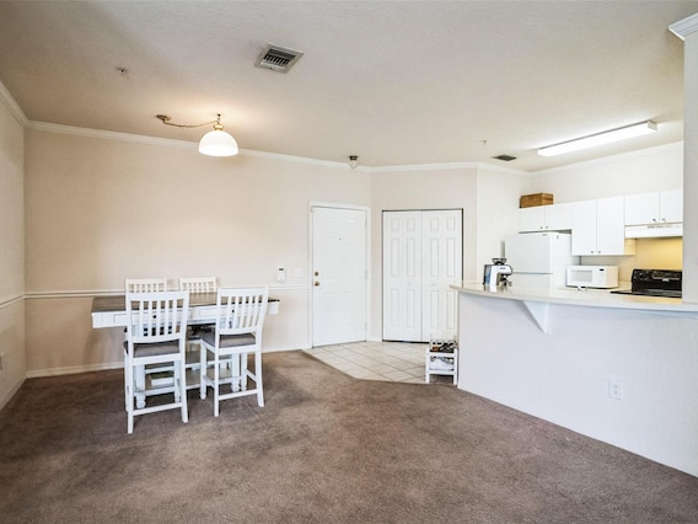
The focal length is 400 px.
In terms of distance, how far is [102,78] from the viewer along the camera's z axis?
307 centimetres

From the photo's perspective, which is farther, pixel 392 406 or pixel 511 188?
pixel 511 188

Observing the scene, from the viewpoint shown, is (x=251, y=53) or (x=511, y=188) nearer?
(x=251, y=53)

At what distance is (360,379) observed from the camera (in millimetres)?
4122

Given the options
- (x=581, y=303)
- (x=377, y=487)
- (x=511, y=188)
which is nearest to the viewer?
(x=377, y=487)

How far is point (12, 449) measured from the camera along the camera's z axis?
8.41ft

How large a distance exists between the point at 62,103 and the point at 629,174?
643 centimetres

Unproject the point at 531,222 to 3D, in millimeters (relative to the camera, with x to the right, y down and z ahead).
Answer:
(2721, -595, 5916)

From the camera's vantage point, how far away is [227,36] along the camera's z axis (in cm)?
248

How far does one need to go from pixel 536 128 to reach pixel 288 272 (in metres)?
3.44

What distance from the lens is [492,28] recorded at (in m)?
2.41

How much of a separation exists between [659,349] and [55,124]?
18.5 ft

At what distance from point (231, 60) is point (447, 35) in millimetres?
1480

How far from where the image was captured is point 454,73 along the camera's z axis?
298cm

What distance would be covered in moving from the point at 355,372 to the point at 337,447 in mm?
1744

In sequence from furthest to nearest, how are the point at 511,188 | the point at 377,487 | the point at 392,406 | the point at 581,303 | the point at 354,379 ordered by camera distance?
the point at 511,188 → the point at 354,379 → the point at 392,406 → the point at 581,303 → the point at 377,487

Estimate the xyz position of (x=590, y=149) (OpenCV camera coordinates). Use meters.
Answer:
(3.00, -1.40, 4.94)

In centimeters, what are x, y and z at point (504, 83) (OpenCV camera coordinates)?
(123, -142, 314)

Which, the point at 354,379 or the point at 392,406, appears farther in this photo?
the point at 354,379

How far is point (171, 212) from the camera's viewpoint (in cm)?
470

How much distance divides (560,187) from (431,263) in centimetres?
222

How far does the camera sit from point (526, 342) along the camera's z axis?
329 cm

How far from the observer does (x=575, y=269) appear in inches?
207
